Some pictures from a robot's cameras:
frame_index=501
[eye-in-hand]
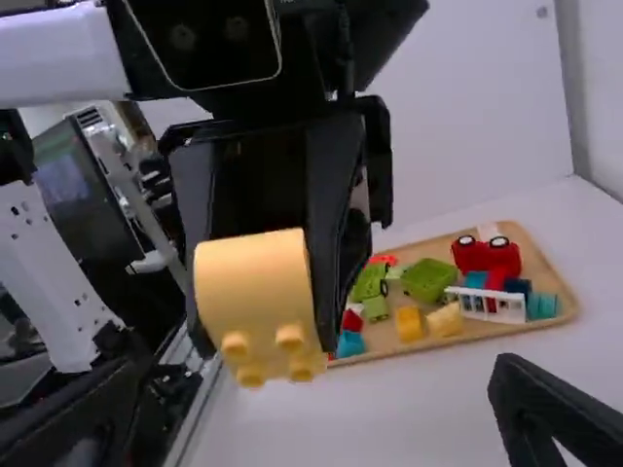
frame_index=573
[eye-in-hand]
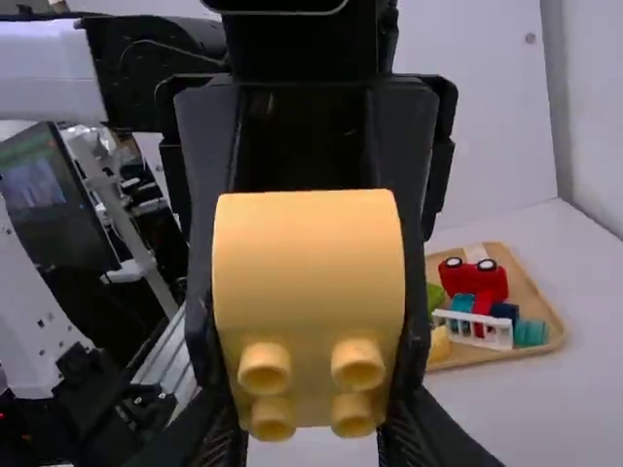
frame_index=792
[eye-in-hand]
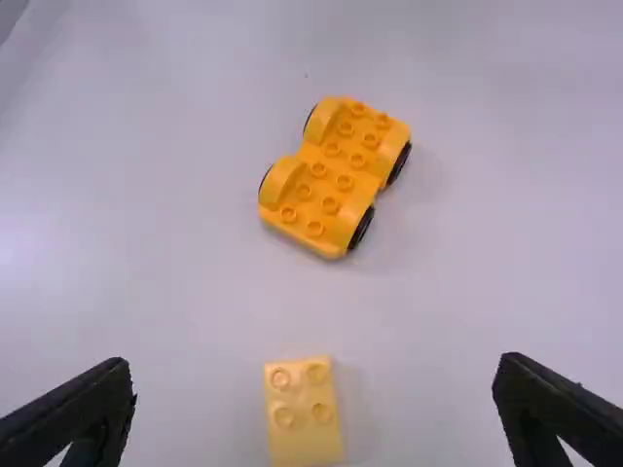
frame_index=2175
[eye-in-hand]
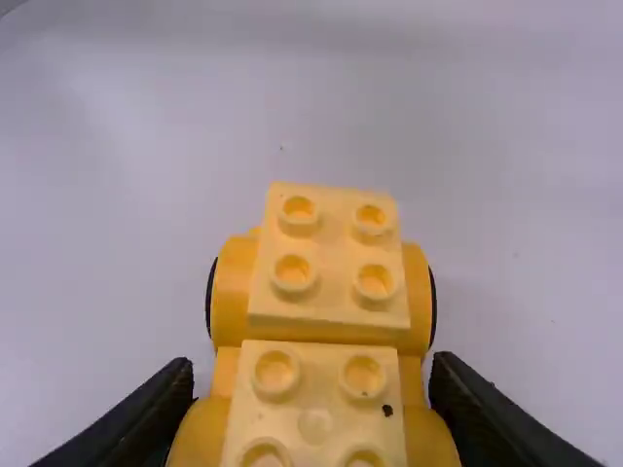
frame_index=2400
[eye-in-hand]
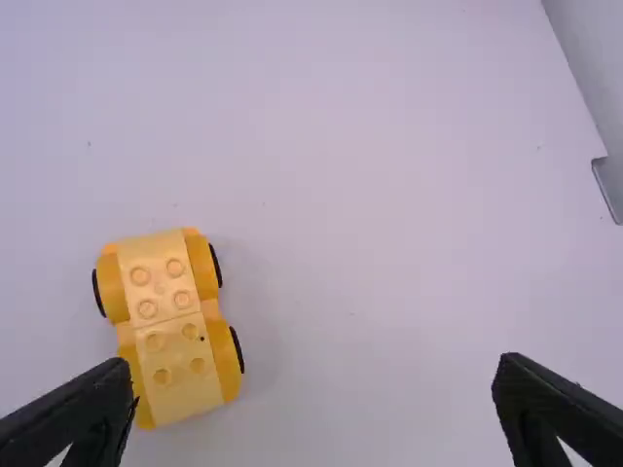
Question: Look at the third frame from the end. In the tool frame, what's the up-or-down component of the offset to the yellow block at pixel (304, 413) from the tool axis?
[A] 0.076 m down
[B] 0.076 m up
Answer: [A]

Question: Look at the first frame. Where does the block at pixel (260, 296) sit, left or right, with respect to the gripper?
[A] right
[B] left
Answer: [B]

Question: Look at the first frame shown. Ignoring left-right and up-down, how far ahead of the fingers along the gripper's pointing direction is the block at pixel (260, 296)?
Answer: 0.017 m

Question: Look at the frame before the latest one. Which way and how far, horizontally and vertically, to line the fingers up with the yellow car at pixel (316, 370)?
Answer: 0.000 m to the right, 0.017 m up

